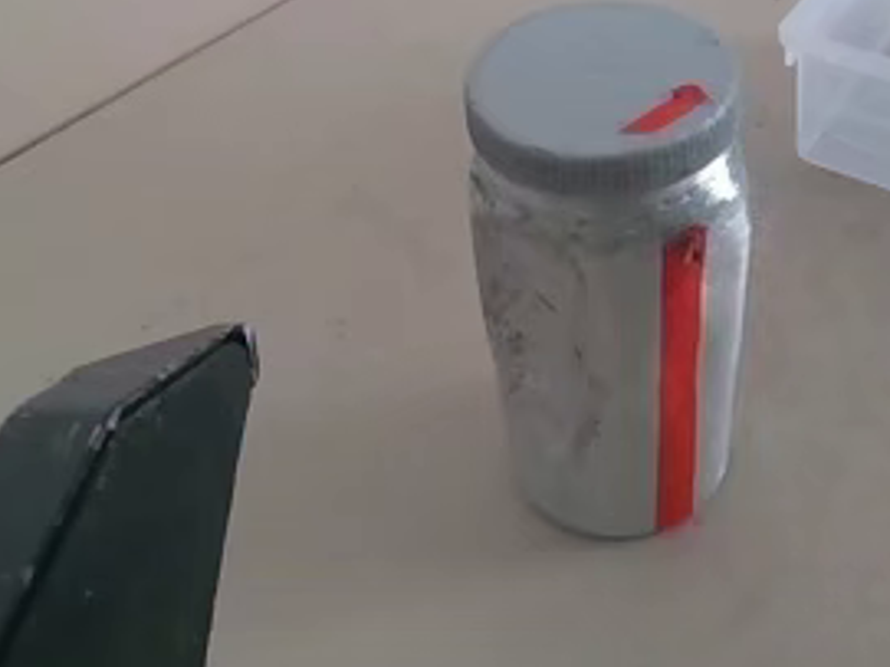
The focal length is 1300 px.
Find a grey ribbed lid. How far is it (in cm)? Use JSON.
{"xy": [579, 73], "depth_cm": 22.5}
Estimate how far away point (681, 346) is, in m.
0.241
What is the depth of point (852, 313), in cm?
32.6
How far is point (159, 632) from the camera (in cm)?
8.0
